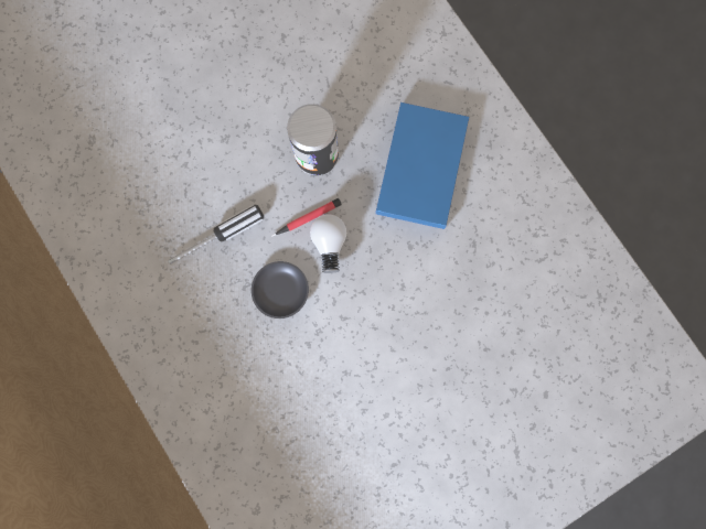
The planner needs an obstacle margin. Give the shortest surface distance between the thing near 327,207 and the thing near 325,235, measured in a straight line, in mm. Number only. 11
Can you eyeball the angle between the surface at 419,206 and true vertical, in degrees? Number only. 90
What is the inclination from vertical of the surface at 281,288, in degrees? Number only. 90
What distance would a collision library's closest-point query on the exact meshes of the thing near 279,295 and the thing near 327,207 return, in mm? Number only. 41
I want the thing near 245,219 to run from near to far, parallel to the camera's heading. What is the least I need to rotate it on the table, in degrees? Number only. 62
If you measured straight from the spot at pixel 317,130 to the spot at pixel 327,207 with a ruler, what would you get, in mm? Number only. 135
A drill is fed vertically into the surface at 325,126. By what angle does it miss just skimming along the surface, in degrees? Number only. 90
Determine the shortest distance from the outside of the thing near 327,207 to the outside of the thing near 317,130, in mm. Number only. 42
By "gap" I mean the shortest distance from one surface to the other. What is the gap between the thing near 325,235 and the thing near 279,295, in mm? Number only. 26
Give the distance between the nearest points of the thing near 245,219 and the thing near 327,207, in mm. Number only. 26
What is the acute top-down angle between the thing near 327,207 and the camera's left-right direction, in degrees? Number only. 28
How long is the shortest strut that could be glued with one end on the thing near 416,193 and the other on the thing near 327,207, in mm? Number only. 52
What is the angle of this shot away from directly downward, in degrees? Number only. 9
